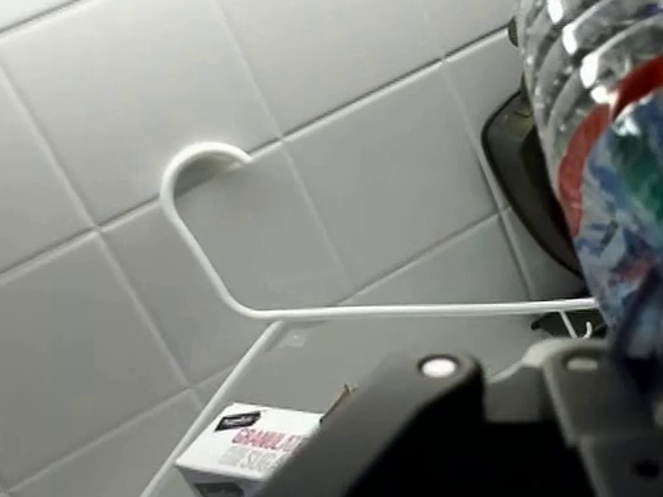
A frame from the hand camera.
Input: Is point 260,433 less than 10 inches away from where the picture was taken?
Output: No.
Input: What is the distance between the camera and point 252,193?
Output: 23.1 inches.
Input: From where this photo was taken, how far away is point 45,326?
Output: 22.8 inches.
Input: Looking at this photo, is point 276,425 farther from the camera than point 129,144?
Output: No.
